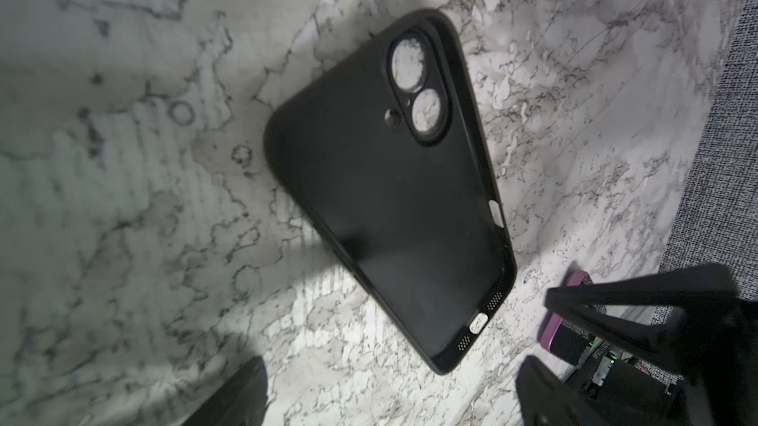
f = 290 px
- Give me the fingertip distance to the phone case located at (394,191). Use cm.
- Distance is 6.0 cm.
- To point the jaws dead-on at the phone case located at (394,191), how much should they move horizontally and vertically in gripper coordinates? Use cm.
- Move the gripper 0.3 cm right and 4.2 cm up.
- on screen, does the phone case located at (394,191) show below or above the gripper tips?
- The phone case located at (394,191) appears above the gripper tips in the image.
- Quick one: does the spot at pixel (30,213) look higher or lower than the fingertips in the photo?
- The spot at pixel (30,213) is higher in the photo.
